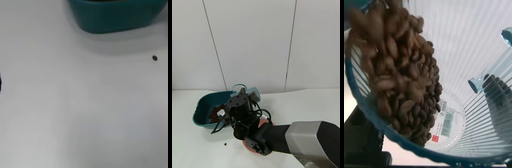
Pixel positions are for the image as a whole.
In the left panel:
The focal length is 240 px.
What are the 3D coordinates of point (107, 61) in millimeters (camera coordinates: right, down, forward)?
(38, -36, 385)

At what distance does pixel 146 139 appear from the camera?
0.960 ft

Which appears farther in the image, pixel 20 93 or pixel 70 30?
pixel 70 30

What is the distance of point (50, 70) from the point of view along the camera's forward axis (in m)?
0.369

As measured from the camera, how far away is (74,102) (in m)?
0.328

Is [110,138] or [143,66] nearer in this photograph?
[110,138]

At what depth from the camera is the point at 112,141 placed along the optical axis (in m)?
0.289

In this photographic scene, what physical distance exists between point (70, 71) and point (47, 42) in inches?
3.36

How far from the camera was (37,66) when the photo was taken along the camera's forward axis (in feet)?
1.230

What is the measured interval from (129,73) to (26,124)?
0.172 m

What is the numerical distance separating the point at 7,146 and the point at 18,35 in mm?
223

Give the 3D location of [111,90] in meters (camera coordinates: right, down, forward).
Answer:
(0.039, 0.009, 0.344)

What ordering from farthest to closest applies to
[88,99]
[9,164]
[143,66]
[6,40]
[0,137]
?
[6,40]
[143,66]
[88,99]
[0,137]
[9,164]

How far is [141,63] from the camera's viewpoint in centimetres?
38.5

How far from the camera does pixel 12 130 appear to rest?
11.69 inches

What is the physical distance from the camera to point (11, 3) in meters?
0.510

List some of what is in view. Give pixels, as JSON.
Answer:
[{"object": "basin", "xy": [111, 1]}]

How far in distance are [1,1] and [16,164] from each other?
38.5 centimetres
